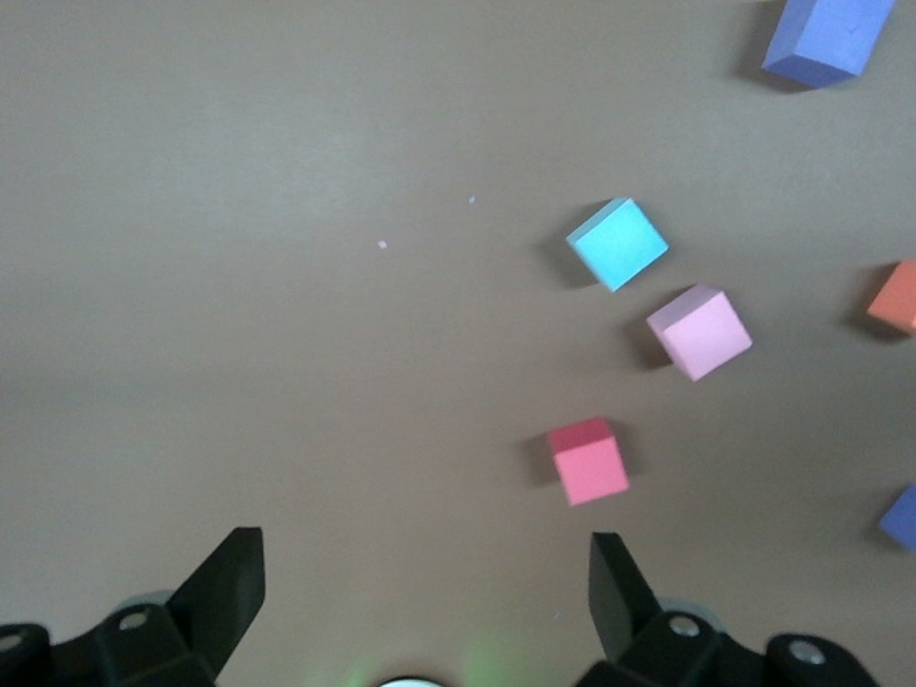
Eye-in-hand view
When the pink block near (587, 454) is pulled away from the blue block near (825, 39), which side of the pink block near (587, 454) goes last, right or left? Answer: Right.
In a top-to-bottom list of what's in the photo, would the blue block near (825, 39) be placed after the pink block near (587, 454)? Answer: No.
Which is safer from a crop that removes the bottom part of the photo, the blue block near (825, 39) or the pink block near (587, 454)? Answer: The blue block.
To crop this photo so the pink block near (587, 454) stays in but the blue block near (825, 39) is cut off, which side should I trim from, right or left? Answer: Right.
